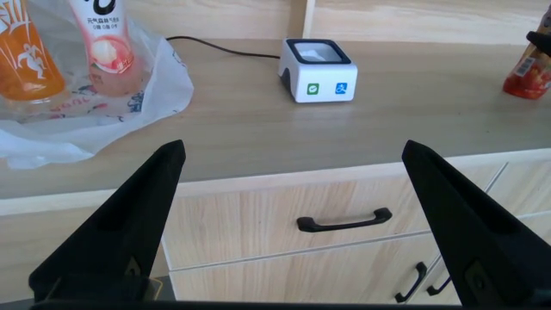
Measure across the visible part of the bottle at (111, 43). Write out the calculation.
True span ≈ 5.5 cm
Endpoints: (86, 51), (129, 39)
Apparent span = √((129 − 86)² + (51 − 39)²) = 45 px
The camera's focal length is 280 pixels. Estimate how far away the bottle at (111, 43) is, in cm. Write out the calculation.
Distance from the camera = focal length × true span / apparent span = 280 × 5.5 / 45 = 34.2 cm
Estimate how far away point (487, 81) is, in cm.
57.0
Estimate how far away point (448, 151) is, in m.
0.347
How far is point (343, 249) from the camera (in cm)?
41.4
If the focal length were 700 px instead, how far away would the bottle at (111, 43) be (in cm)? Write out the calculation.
Distance from the camera = focal length × true span / apparent span = 700 × 5.5 / 45 = 85.6 cm
